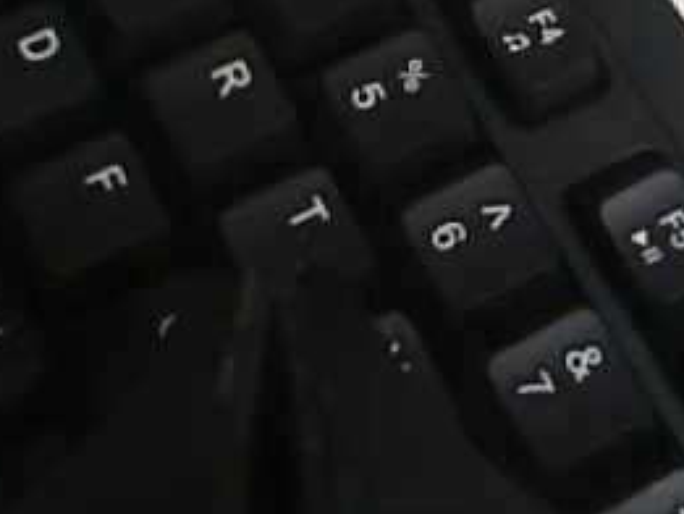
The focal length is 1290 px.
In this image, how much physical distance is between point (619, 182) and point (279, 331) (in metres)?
0.065

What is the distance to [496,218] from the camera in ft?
0.494

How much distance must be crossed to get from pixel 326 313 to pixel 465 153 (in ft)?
0.174

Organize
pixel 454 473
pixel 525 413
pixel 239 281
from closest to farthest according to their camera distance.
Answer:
pixel 454 473, pixel 239 281, pixel 525 413

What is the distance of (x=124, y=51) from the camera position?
5.94 inches

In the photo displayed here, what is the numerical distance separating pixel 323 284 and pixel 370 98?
0.044m

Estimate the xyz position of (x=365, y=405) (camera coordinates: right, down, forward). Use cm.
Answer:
(0.2, 1.0, 9.2)

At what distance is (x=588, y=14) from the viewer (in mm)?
160

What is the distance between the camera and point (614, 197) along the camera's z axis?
0.152 m

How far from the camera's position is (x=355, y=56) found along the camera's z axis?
0.153 metres

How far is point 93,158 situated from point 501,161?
4.8cm

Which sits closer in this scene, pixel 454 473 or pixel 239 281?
pixel 454 473

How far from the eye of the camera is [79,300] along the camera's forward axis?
145 mm

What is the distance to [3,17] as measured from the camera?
15.0 centimetres

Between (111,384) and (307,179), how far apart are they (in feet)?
0.104

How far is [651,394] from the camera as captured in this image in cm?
14.9

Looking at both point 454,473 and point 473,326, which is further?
point 473,326

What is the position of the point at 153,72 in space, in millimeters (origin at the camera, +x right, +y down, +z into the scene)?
(-22, -22, 150)

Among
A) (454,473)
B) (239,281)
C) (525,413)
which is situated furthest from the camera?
(525,413)

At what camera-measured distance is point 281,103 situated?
5.93 inches

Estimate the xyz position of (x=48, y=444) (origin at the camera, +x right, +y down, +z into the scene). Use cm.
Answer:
(-3.1, 2.0, 14.1)
